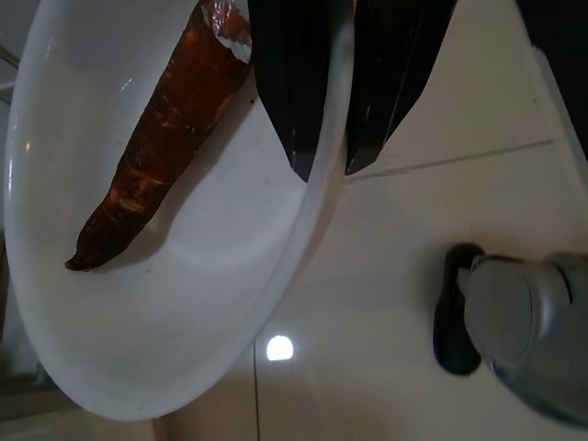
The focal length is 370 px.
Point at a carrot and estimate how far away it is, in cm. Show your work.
Pixel: (157, 151)
Opposite edges: (133, 131), (191, 160)
Apparent span = √((191 - 133)² + (160 - 131)²) = 65 px
Real span ≈ 2.2 cm
Distance = focal length × real span / apparent span = 370 × 2.2 / 65 = 12.5 cm
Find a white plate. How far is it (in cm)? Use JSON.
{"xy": [184, 330], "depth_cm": 12.5}
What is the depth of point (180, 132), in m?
0.13
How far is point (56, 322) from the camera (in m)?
0.14
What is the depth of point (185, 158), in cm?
13.4
